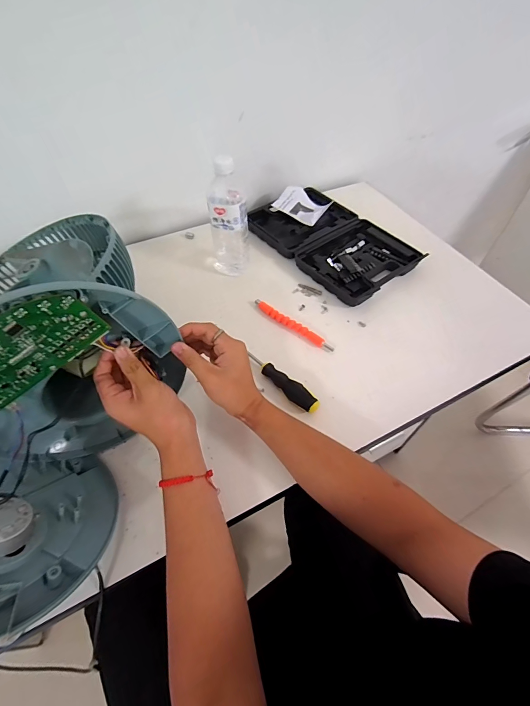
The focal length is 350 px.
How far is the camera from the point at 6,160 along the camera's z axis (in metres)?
0.711

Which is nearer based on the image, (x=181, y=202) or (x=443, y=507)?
(x=181, y=202)

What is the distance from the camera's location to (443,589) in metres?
0.332

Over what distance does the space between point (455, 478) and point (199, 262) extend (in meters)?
1.120

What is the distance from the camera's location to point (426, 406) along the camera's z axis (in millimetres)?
513

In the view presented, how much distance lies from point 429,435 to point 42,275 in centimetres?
124.9

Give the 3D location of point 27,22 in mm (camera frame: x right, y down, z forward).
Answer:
(-428, -596, 625)

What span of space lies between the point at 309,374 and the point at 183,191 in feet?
1.655

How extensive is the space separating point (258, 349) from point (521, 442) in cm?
109.8

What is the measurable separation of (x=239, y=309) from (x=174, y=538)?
1.277 feet

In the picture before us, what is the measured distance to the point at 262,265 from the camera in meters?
0.705

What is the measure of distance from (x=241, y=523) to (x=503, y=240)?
1.387 meters

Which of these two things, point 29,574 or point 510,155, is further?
point 510,155

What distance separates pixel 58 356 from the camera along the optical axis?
0.361 metres

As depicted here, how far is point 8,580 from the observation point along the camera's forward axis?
31.6cm

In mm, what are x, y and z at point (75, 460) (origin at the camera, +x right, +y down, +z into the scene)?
(-244, 139, 447)

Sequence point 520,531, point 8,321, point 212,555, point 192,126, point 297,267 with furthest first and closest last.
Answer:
point 520,531 → point 192,126 → point 297,267 → point 212,555 → point 8,321

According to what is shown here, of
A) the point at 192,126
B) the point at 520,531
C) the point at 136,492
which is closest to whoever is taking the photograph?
the point at 136,492

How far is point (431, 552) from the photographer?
1.133 ft

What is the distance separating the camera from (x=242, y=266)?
2.305 ft

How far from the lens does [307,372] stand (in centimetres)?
55.9

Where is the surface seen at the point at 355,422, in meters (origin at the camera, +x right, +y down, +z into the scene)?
(0.131, 0.100, 0.503)

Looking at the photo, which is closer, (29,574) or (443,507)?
(29,574)
